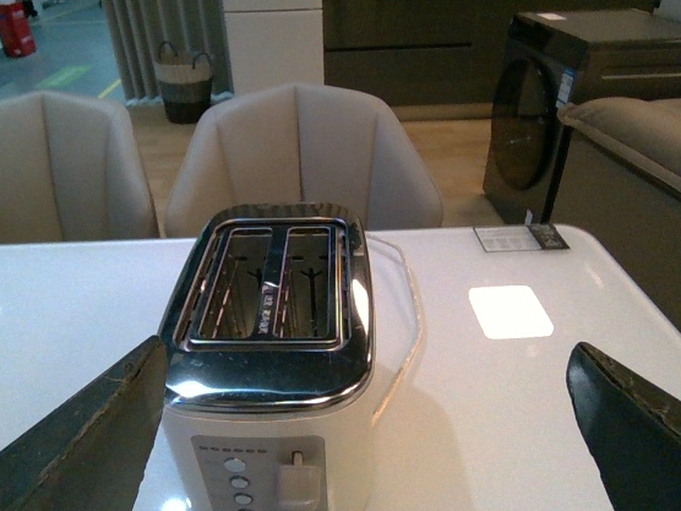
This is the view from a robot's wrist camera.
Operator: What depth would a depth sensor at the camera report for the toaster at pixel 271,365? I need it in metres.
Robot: 0.304
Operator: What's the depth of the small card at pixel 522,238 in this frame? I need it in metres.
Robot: 0.775
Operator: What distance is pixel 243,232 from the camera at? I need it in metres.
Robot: 0.444
